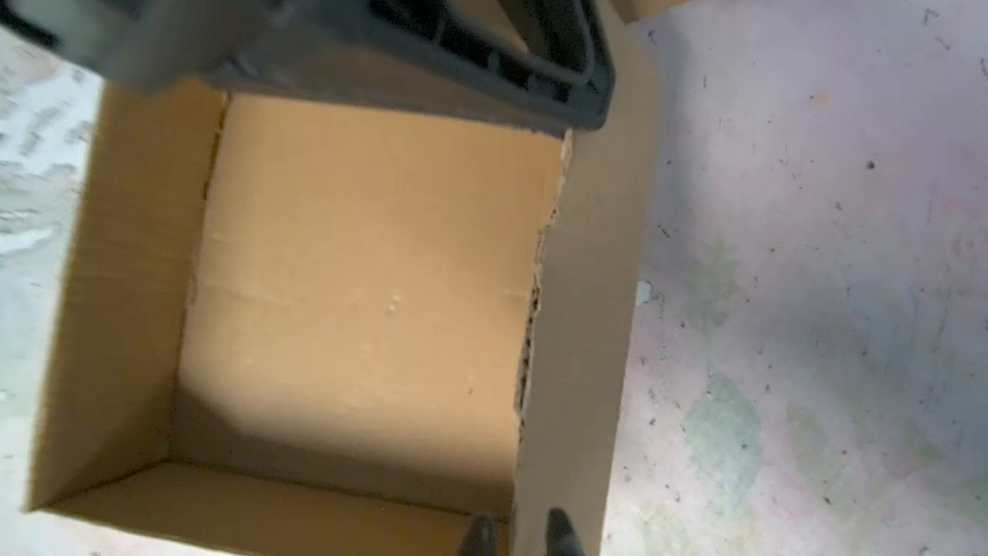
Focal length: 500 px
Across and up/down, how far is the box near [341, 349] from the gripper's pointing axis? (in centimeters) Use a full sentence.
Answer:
The in-plane displacement from the gripper axis to the box near [341, 349] amounts to 6.7 cm to the left and 3.6 cm down.
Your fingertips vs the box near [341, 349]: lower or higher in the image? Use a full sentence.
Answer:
The fingertips are lower in the image.
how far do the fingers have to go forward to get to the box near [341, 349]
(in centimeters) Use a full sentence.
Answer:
The along-axis distance from the fingertips to the box near [341, 349] works out to 10.3 cm.
